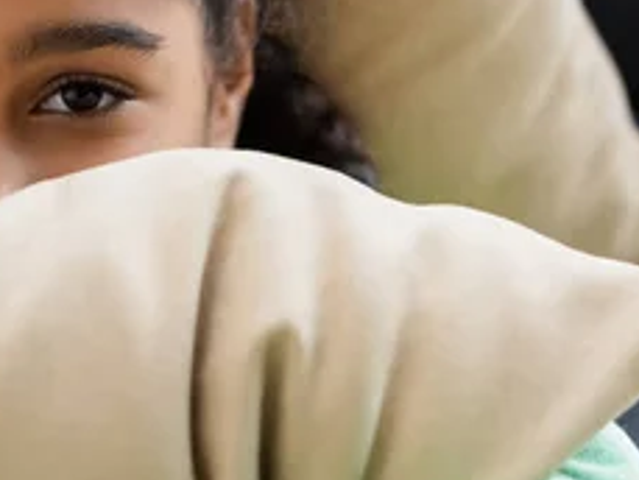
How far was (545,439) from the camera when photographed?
1.94ft

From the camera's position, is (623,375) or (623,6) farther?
(623,6)

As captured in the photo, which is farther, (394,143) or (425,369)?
(394,143)

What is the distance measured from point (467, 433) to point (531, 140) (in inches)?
15.1

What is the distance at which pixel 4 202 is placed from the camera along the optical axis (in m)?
0.63

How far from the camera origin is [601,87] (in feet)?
3.23

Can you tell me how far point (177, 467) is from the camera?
570 mm

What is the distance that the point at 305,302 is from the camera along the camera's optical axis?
583mm

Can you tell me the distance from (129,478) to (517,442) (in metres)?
0.12

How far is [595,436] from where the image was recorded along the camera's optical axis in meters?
0.63

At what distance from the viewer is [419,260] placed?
61cm

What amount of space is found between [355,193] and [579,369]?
10 centimetres

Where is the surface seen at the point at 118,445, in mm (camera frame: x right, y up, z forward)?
(-57, -58, 564)

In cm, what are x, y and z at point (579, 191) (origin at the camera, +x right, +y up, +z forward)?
(13, 2, 97)

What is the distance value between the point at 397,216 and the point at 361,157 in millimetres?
306

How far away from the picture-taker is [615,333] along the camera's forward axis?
60cm

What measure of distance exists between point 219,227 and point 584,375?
0.39ft

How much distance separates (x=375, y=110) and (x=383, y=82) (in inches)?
0.6

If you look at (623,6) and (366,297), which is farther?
(623,6)

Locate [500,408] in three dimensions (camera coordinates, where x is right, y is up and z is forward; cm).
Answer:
(5, -5, 59)

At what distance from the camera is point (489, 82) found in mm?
942
